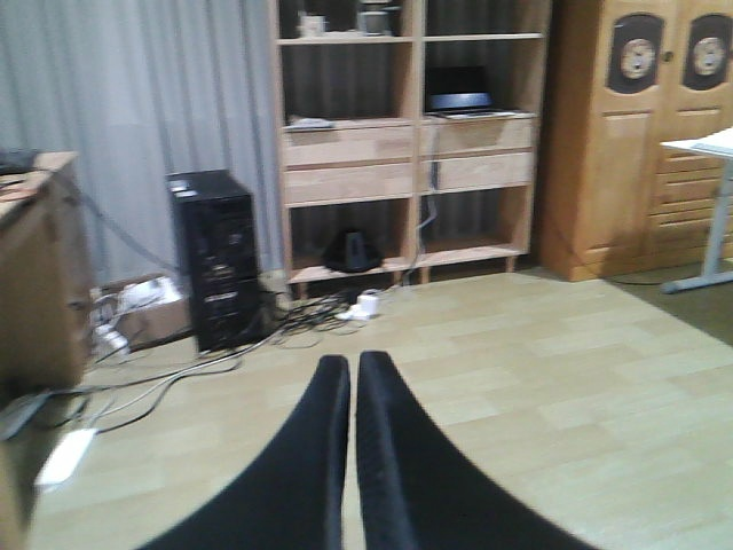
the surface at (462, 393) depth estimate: 1.820 meters.
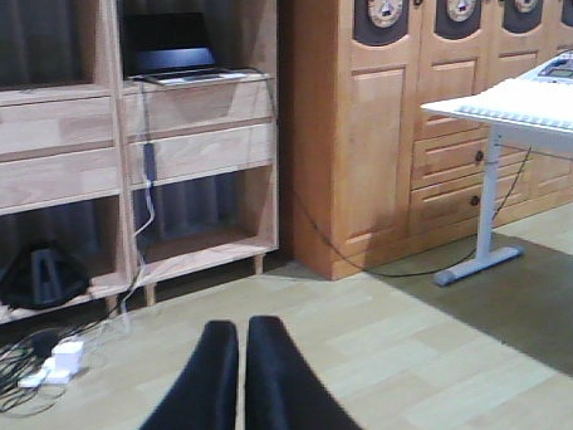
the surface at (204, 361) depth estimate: 0.098 meters.
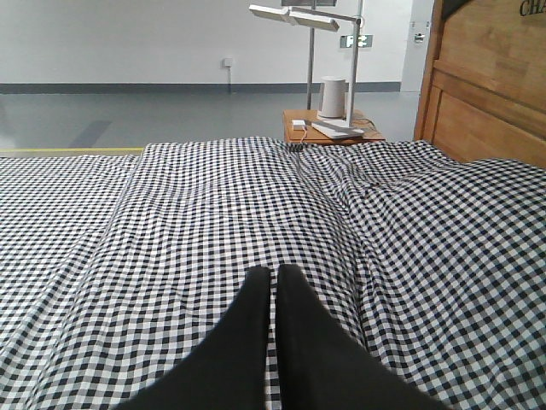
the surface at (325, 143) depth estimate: 1.698 meters.
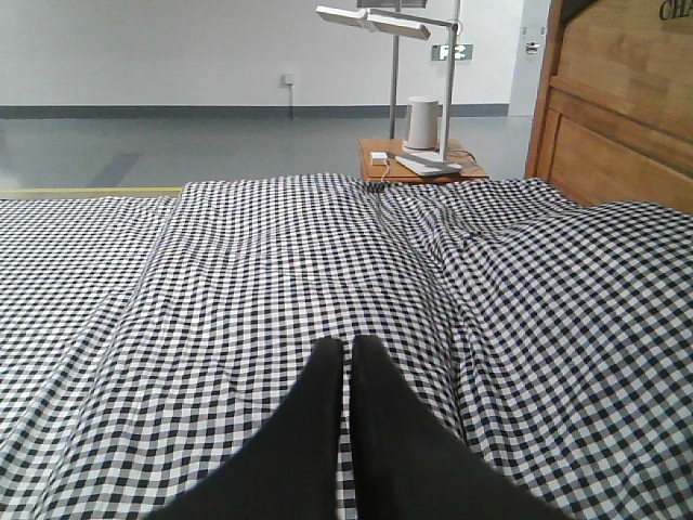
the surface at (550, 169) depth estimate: 1.516 meters.
